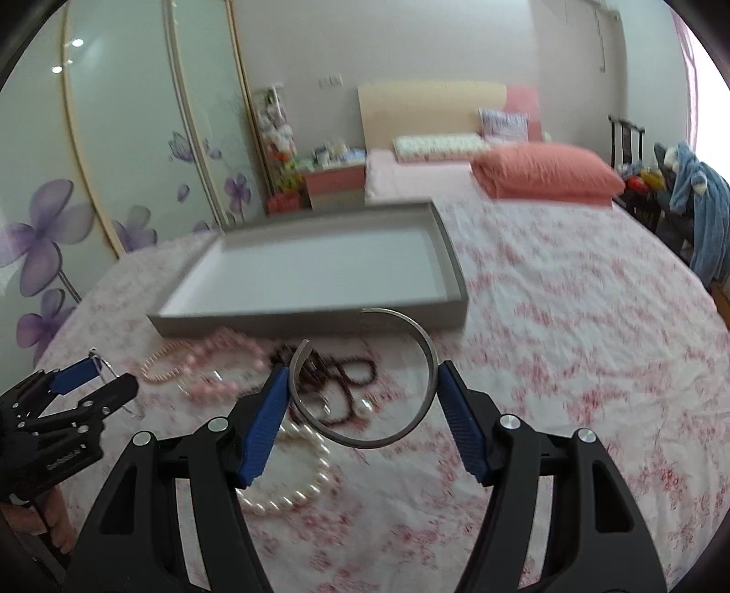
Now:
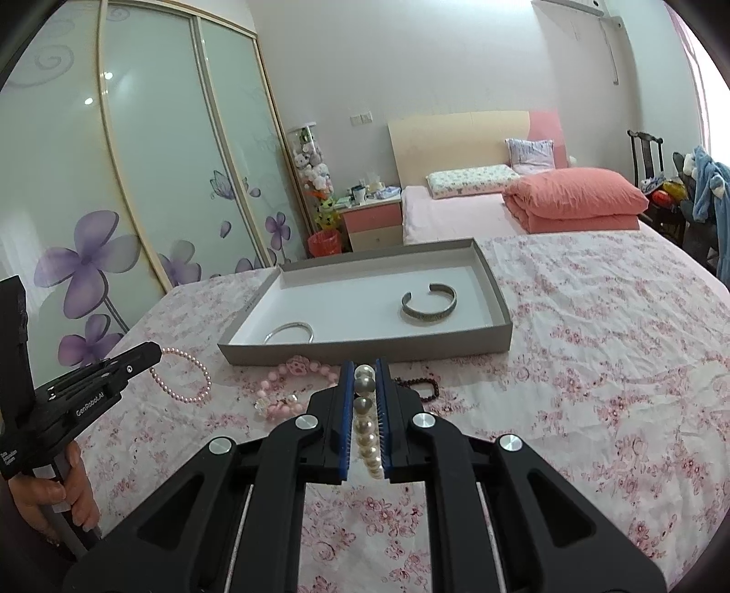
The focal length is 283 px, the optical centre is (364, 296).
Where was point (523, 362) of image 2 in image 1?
[480, 343]
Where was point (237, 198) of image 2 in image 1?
[196, 160]
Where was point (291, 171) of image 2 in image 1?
[255, 133]
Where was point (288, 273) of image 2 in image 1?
[230, 236]
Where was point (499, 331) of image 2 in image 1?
[453, 305]
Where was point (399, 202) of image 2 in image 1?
[364, 166]
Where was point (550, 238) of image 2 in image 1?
[518, 207]
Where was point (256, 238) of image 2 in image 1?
[214, 201]
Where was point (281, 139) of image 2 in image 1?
[246, 101]
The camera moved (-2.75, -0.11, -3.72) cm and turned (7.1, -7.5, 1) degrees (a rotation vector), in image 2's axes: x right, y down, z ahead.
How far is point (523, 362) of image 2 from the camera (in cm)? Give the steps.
Match in image 1: (480, 343)
Lens distortion: too large to triangulate
Estimated depth: about 22.5 cm
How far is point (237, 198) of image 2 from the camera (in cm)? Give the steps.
Match in image 1: (196, 160)
Lens distortion: too large to triangulate
Estimated depth: about 151.2 cm
